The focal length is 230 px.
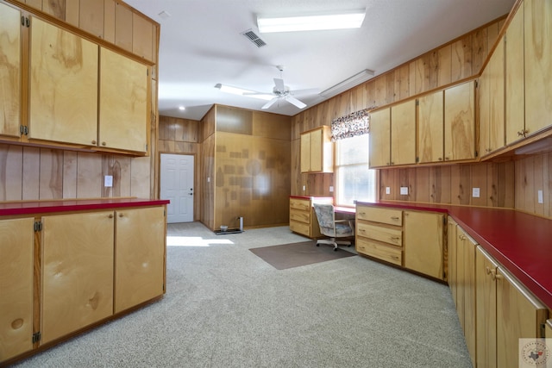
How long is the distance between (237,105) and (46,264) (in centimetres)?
491

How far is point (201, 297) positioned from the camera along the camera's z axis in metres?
2.26

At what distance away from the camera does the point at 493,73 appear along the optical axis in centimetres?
205

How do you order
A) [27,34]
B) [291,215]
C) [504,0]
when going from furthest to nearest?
1. [291,215]
2. [504,0]
3. [27,34]

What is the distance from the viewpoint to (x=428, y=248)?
270 cm

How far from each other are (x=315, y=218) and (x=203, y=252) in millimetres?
2234

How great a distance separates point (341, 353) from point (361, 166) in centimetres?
343

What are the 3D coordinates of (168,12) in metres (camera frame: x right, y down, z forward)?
(-1.19, -1.90, 2.58)

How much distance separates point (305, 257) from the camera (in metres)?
3.54

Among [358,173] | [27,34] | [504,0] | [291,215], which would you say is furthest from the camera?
[291,215]

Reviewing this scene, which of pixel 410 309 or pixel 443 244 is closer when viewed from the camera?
pixel 410 309

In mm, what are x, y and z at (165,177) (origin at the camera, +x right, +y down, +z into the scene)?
(-3130, -195, 6566)

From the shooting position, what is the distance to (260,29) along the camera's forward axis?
274cm

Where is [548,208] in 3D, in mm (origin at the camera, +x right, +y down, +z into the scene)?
(2114, 187, 1801)

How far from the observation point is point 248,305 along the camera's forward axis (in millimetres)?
2123

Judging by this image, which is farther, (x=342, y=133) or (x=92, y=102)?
(x=342, y=133)

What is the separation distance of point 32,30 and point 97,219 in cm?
142

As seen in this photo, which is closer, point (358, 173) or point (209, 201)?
point (358, 173)

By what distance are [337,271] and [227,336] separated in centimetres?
173

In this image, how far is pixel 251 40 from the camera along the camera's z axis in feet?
10.2

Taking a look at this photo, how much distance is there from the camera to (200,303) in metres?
2.15

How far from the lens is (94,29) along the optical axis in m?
2.13

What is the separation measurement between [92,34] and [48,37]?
1.28 ft
